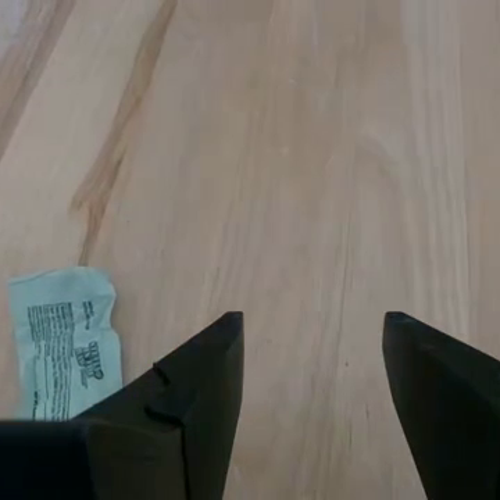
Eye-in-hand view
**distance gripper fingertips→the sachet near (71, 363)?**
8.5 cm

